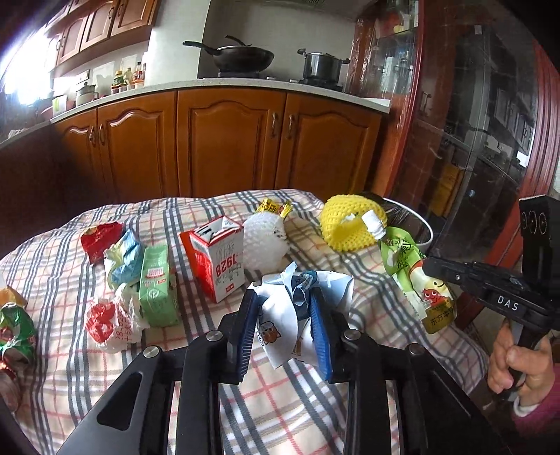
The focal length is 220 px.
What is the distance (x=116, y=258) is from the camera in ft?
0.763

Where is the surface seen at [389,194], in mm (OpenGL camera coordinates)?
(499, 208, -917)

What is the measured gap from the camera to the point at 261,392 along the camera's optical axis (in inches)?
6.89

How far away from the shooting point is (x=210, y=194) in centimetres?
102.0

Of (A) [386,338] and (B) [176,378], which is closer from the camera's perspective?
(B) [176,378]

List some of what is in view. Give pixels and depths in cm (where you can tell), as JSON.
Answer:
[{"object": "checked tablecloth", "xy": [280, 402], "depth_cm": 16.8}, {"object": "white foam net", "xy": [264, 241]}, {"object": "green carton", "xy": [155, 284], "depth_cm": 20.7}]

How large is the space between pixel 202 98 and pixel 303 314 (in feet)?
3.130

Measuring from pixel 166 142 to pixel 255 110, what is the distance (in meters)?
0.431

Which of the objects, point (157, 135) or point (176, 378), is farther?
point (157, 135)

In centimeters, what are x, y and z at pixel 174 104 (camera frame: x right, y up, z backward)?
(-46.5, 58.3, -73.3)

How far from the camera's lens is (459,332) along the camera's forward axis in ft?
0.782

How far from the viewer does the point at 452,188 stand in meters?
1.091

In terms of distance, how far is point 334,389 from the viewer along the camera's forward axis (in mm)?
184

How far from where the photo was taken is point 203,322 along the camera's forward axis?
235 millimetres

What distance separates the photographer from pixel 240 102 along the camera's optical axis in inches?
30.37

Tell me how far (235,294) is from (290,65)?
1317 millimetres

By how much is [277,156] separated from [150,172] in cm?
63.2

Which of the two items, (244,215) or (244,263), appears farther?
(244,215)
